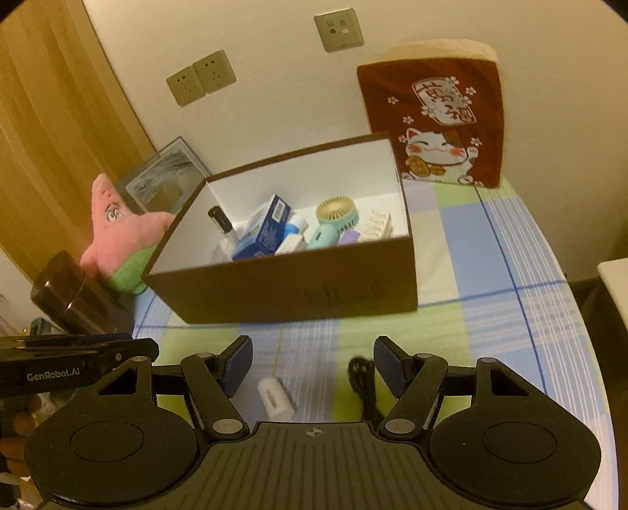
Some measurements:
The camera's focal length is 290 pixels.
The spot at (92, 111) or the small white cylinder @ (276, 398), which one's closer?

The small white cylinder @ (276, 398)

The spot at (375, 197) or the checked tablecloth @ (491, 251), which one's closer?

The checked tablecloth @ (491, 251)

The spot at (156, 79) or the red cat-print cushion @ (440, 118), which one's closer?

The red cat-print cushion @ (440, 118)

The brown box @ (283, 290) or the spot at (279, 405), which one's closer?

The spot at (279, 405)

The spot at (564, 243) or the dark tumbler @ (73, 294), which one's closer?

The dark tumbler @ (73, 294)

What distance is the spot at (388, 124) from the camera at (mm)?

Approx. 442 mm

